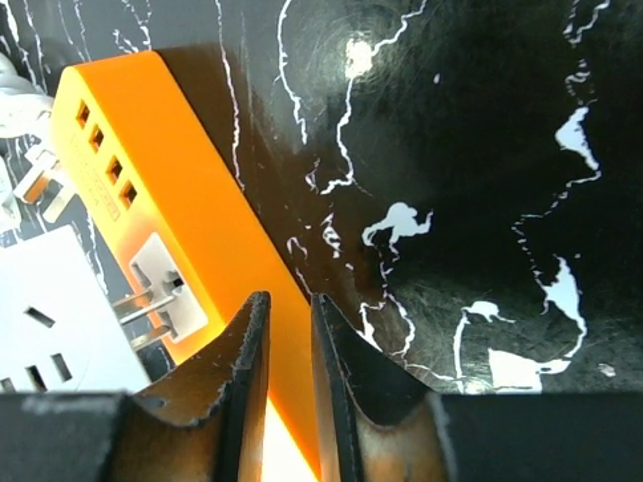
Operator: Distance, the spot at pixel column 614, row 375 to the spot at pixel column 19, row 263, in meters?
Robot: Roughly 0.145 m
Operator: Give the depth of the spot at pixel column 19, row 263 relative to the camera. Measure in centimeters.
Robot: Roughly 13.2 cm
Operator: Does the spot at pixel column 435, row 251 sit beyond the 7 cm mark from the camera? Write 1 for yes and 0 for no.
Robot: 1
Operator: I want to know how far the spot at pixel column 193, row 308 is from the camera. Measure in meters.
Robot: Roughly 0.163 m
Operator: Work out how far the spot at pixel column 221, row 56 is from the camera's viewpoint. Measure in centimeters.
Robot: Roughly 15.7 cm
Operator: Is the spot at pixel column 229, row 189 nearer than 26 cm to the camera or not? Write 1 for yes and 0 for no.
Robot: 1
